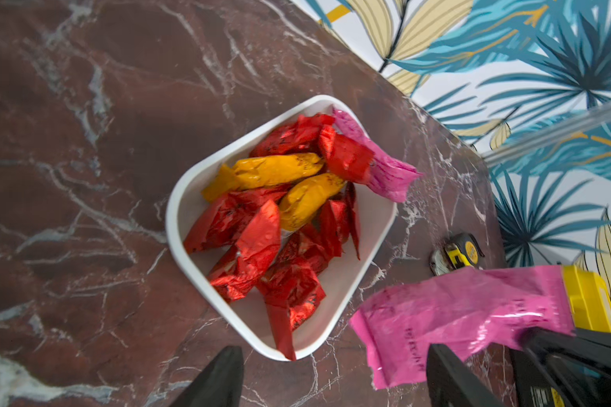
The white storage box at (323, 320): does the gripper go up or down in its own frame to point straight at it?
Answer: Down.
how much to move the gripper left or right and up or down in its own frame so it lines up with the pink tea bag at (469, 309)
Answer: Right 7.7cm, then down 2.9cm.
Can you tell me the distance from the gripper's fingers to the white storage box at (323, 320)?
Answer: About 14.4cm.
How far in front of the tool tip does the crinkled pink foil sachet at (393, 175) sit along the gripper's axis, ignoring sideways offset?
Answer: About 21.4cm.
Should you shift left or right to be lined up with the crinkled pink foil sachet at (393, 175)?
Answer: Right.
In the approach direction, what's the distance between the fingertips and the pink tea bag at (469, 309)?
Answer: About 4.7cm.
